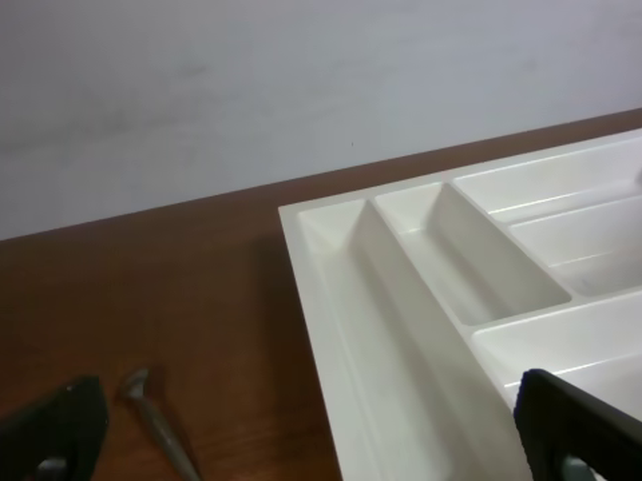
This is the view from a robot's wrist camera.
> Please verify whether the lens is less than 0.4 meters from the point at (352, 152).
no
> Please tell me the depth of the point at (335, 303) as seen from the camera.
0.379 meters
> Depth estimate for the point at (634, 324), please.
0.282 meters
